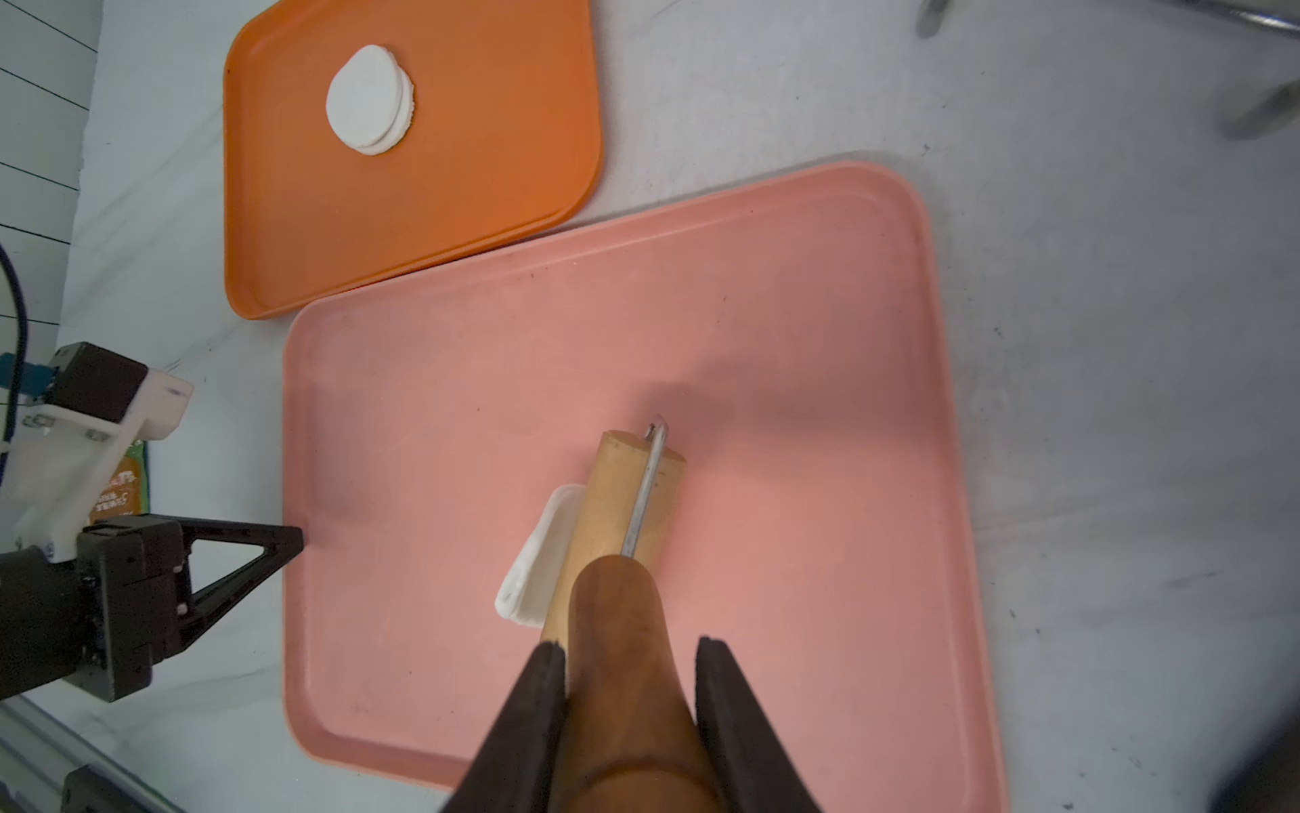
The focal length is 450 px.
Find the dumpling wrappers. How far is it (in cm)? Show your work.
Pixel: (368, 99)
Edges: (338, 137), (404, 70)
Apparent size = √((404 − 338)² + (137 − 70)²) = 94 px
True size ≈ 6.1 cm
Distance = focal length × true size / apparent size = 450 × 6.1 / 94 = 29.2 cm
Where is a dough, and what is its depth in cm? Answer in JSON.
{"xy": [541, 555], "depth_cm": 20.1}
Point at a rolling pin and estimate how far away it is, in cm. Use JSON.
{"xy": [619, 505], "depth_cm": 17.0}
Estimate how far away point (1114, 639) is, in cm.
16.5
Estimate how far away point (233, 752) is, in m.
0.312
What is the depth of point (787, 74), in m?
0.217
